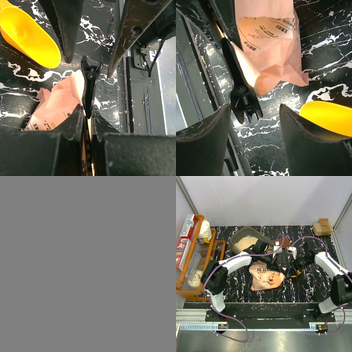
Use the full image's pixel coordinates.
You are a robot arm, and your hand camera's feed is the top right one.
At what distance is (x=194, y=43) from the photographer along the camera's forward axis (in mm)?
371

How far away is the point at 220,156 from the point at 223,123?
0.025 m

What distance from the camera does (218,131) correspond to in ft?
0.324

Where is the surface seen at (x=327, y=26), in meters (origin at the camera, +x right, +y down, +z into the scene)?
(0.096, -0.093, 0.221)

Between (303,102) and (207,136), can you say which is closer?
(207,136)

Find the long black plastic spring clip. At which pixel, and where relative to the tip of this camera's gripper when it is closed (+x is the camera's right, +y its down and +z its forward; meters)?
(243, 100), offset (-0.010, -0.009, -0.021)

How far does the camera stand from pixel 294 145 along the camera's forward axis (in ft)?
0.313

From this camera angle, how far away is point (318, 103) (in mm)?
183

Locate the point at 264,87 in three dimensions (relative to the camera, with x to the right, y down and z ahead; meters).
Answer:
(0.001, -0.001, 0.142)

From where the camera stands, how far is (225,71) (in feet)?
1.045

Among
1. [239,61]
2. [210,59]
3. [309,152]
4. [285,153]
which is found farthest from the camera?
[210,59]

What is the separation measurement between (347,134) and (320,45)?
0.448 feet

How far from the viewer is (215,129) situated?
0.094 meters

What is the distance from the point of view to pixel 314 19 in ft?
0.748

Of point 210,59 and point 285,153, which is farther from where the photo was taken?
point 210,59

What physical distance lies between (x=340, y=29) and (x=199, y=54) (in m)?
0.320

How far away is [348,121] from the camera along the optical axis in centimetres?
20.2

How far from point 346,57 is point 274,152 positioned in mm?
207
